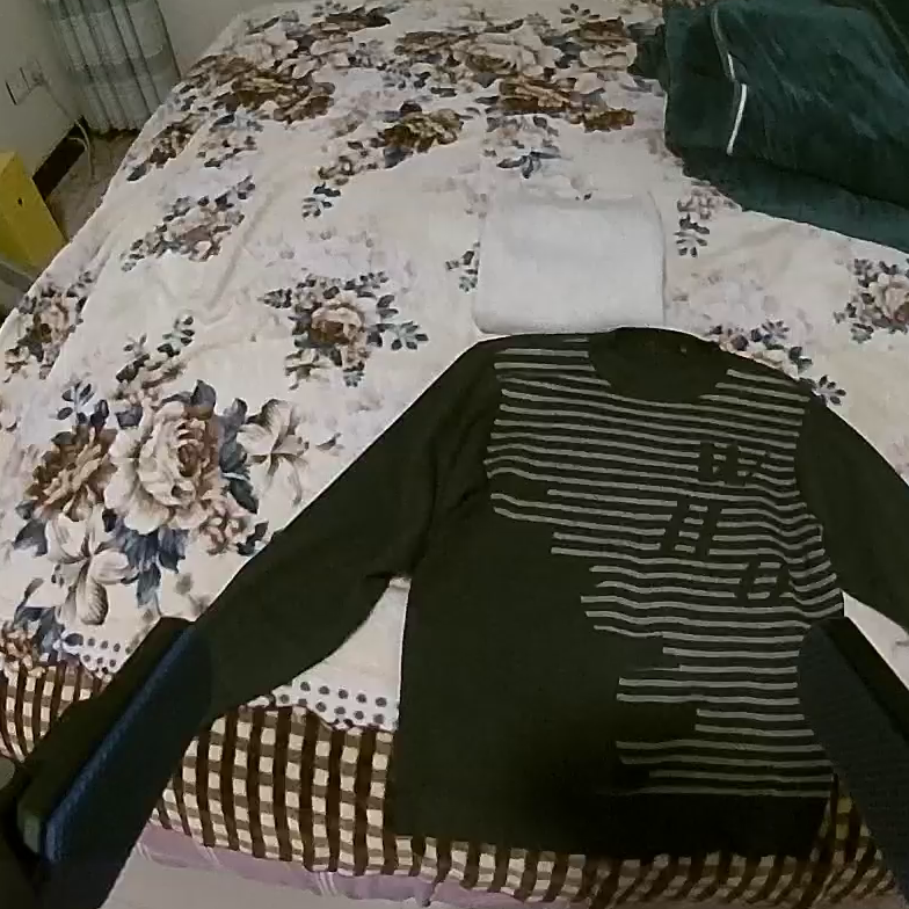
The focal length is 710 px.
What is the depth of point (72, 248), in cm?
102.0
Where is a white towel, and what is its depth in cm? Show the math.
Location: (557, 263)
Edge pixels: (479, 263), (662, 263)
Size in the image = 662 − 479 = 183 px
Real size ≈ 23.8 cm
Distance from the camera = focal length × real size ÷ size in the image = 710 × 23.8 ÷ 183 = 92.3 cm
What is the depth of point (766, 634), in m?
0.604
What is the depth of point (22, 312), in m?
0.954
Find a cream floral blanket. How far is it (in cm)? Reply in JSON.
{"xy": [267, 284], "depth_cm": 94.4}
